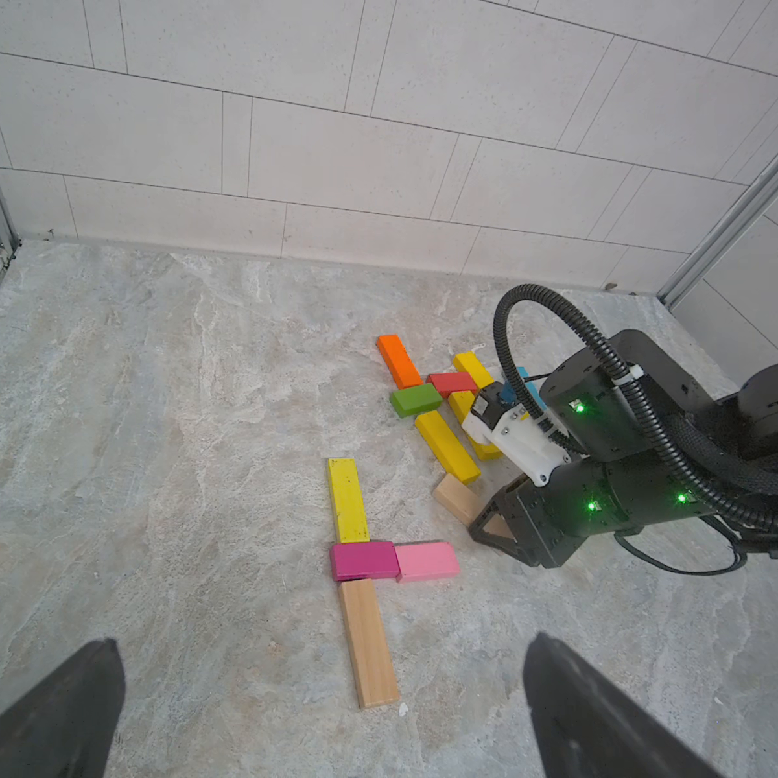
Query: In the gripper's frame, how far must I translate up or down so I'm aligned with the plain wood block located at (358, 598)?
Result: down 21.6 cm
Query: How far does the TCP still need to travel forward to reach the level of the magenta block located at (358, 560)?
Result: approx. 22.7 cm
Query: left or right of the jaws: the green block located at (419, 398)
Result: right
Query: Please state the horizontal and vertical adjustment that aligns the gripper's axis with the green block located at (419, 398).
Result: right 11.0 cm; down 13.6 cm
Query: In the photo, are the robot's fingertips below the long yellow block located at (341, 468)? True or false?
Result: true
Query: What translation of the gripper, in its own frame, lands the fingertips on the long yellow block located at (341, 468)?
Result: right 1.5 cm; down 16.5 cm; forward 30.8 cm
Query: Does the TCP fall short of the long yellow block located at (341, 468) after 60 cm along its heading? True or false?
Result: false
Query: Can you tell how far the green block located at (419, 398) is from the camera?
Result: approx. 51.5 cm
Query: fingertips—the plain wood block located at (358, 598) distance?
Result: approx. 29.6 cm
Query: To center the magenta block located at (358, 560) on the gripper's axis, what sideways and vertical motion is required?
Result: right 2.9 cm; down 20.2 cm
